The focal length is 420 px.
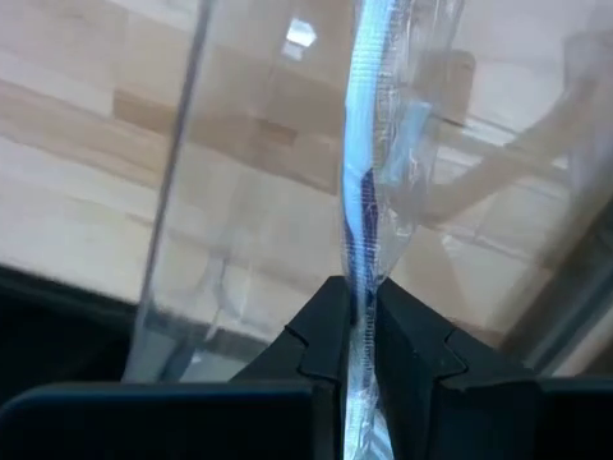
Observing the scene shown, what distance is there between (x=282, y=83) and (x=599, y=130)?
0.427 ft

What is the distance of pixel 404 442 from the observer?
0.076m

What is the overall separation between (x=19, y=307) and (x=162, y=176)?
4.72 inches

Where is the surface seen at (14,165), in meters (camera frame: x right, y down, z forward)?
(-0.130, -0.029, 0.191)

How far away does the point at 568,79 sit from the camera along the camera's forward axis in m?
0.155

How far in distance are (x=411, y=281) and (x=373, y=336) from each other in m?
0.115

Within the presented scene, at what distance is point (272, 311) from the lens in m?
0.218

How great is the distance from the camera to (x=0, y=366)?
25.4 centimetres

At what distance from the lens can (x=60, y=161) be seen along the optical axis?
0.188 metres

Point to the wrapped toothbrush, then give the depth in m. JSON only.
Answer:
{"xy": [364, 271], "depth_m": 0.095}

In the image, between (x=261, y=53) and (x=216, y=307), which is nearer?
(x=261, y=53)

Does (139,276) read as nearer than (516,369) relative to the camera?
No

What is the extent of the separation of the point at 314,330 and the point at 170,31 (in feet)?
0.447

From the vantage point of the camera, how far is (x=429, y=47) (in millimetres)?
152

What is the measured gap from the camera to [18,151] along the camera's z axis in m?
0.187

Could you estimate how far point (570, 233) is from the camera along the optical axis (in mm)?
185

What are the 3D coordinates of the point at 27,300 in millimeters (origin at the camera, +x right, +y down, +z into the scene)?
(-149, 38, 228)

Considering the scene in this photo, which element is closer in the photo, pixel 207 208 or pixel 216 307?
pixel 207 208
